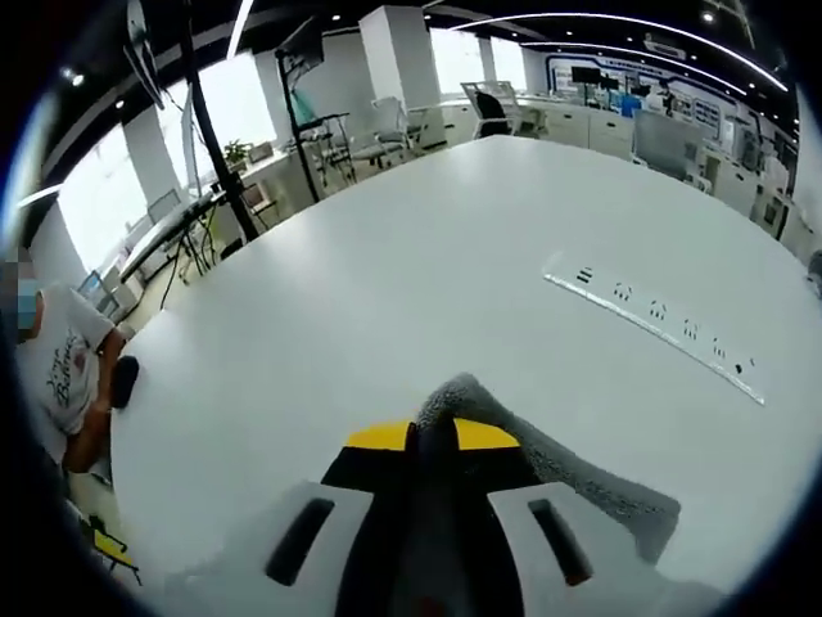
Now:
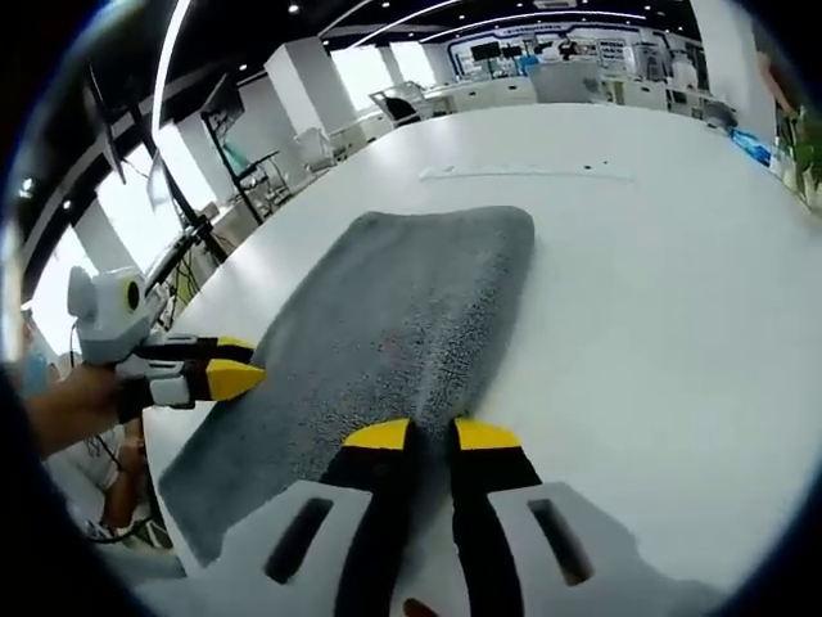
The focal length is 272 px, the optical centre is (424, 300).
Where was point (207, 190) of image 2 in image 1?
[269, 127]
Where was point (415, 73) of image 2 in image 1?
[508, 74]
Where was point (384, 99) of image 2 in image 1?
[476, 92]
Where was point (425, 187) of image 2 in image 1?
[553, 299]
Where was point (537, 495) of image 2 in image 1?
on the gripper
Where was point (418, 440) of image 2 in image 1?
on the gripper
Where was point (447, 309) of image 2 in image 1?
out of view
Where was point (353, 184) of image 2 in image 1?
[434, 215]
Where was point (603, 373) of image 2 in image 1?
out of view
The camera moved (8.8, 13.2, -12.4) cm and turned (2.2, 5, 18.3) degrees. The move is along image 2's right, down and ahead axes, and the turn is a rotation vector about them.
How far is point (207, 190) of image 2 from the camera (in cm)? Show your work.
Match in image 1: (269, 127)
Lens distortion: too large to triangulate
Estimated depth ~ 306.2 cm
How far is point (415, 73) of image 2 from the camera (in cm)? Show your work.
Match in image 1: (508, 74)
Lens distortion: too large to triangulate
Estimated depth ~ 457.8 cm
